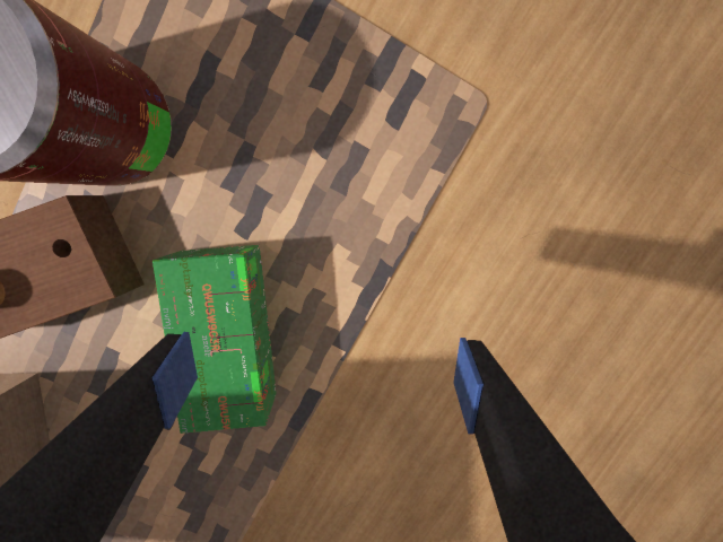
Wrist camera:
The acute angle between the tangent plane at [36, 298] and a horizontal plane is 0°.
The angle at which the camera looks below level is 79°.
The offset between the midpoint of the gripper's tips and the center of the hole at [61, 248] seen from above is 14.8 cm.
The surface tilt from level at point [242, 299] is 1°.
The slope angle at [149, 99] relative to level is 90°.
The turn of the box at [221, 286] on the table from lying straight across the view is 86°.
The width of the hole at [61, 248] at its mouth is 1.0 cm.
